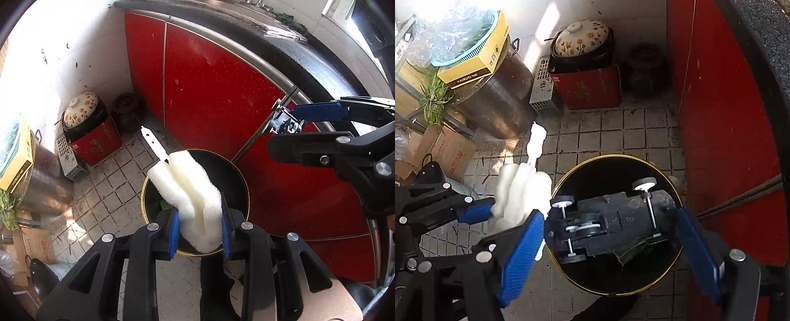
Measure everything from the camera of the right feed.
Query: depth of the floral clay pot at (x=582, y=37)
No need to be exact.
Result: 73 centimeters
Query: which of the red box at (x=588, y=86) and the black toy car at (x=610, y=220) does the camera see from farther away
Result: the red box
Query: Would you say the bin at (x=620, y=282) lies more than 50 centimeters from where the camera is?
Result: no
